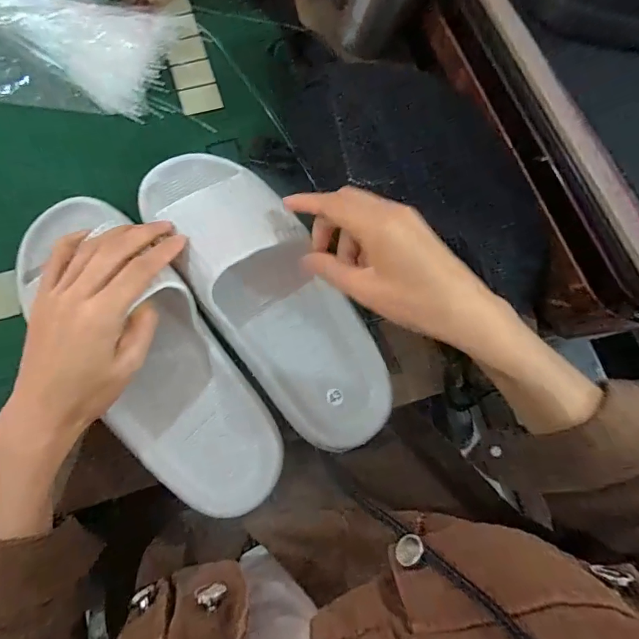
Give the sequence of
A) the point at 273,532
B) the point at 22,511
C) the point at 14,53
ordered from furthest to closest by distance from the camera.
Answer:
1. the point at 14,53
2. the point at 273,532
3. the point at 22,511

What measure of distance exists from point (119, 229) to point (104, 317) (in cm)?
6.7

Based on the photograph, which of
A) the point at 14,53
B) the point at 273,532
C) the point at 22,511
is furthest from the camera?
the point at 14,53

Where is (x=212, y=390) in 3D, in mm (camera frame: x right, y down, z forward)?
(-83, 51, 340)

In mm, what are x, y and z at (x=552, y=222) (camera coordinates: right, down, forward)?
(178, -80, 372)

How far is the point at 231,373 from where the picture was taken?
13.52 inches

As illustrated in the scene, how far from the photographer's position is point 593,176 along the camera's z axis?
32.9 centimetres

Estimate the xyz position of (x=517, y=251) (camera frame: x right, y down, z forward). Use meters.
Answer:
(0.167, -0.063, 0.413)

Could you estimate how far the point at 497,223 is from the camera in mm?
419

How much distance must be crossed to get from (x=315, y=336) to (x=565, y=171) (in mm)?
221

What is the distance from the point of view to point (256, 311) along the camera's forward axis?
13.96 inches

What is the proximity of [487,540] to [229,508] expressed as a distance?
16.0cm

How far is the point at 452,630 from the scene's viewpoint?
0.22 metres

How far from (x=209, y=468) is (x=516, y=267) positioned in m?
0.31

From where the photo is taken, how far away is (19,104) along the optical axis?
352mm

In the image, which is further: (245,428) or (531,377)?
(245,428)

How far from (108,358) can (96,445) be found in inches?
3.66

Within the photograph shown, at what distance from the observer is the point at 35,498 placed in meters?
0.26

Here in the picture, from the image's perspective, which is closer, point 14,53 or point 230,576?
point 230,576

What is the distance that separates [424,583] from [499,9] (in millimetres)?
398

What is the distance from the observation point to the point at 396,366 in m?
0.39

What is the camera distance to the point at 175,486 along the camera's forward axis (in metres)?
0.32

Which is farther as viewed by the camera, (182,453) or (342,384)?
(342,384)
